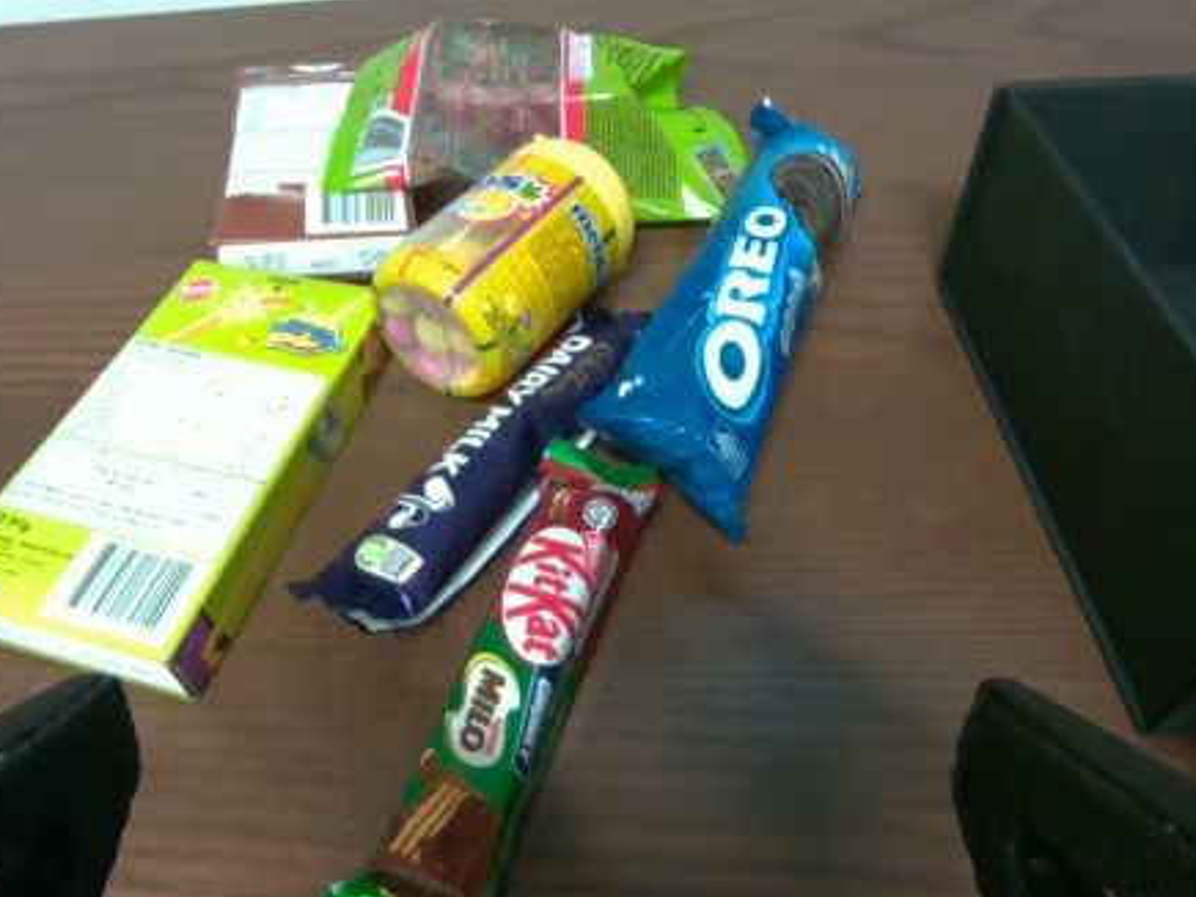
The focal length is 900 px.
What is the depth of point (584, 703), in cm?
23.2
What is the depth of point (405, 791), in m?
0.200
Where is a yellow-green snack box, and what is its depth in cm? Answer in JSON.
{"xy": [105, 570], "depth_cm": 23.9}
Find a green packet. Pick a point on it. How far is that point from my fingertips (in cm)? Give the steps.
Where the fingertips would meet: at (529, 725), depth ≈ 9.5 cm
Green packet: at (485, 86), depth ≈ 39.5 cm
Forward = object depth - fingertip depth = 39.5 - 9.5 = 30.0 cm
Right of the fingertips ≈ -2.3 cm
Down from the fingertips ≈ -17.6 cm
Distance = √(forward² + right² + down²) = √(30.0² + (-2.3)² + (-17.6)²) = 34.9 cm
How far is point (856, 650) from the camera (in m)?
0.238
